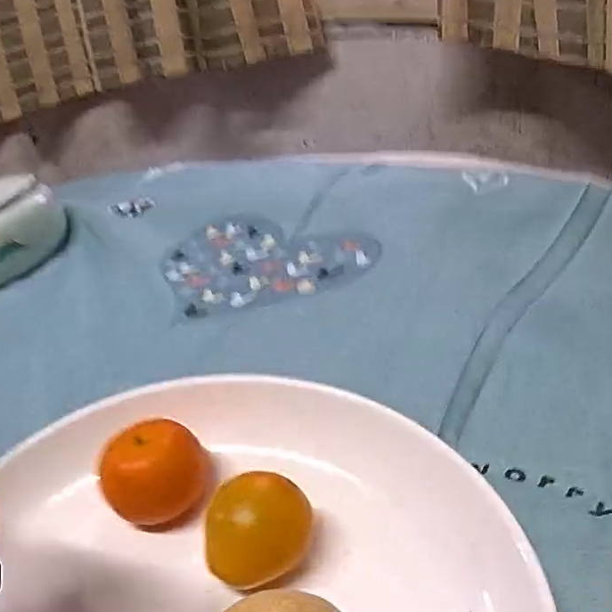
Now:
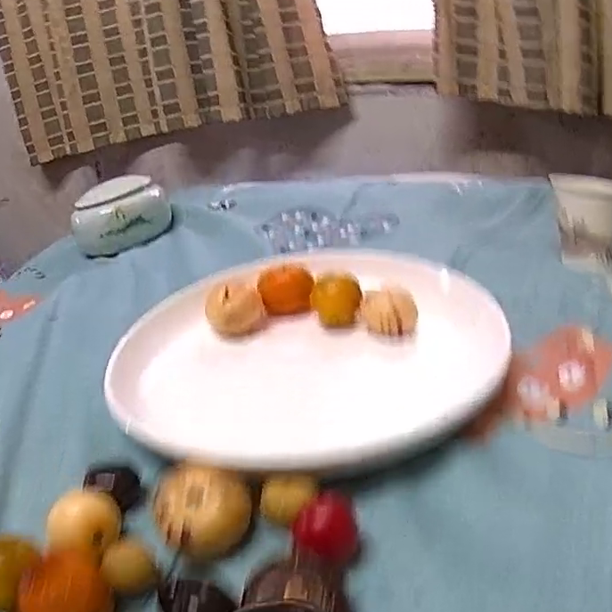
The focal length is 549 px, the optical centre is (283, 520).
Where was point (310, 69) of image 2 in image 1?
[276, 8]
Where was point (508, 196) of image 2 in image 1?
[550, 202]
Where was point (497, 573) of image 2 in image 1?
out of view
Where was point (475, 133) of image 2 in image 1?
[486, 87]
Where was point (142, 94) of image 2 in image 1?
[77, 47]
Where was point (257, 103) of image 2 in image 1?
[210, 51]
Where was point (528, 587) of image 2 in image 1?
out of view
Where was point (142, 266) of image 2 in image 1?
[2, 333]
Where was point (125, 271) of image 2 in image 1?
out of view
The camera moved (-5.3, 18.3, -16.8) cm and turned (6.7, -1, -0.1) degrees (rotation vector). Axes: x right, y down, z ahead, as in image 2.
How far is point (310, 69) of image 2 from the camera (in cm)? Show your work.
Match in image 1: (276, 8)
Lens distortion: too large to triangulate
Estimated depth ≈ 85.1 cm
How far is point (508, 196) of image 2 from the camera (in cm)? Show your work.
Match in image 1: (550, 202)
Lens distortion: too large to triangulate
Estimated depth ≈ 55.1 cm
